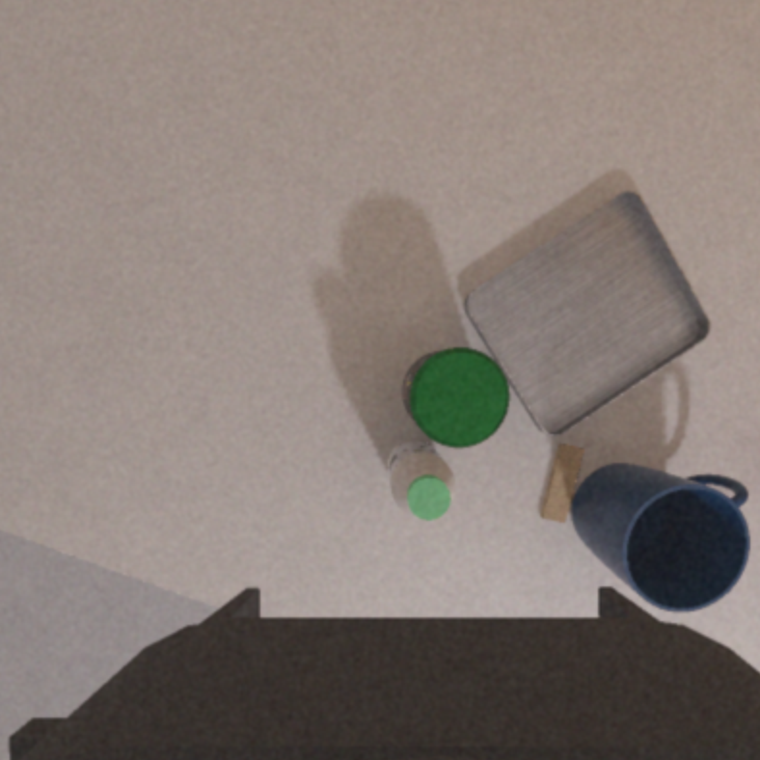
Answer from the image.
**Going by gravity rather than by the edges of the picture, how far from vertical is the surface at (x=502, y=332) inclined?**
approx. 90°

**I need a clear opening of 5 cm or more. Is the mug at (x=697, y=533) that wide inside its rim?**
yes

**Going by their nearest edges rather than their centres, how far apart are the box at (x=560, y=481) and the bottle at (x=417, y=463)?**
approx. 10 cm

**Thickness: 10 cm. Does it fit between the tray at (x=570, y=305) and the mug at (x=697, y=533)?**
no

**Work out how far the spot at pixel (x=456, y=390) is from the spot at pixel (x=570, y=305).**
approx. 18 cm

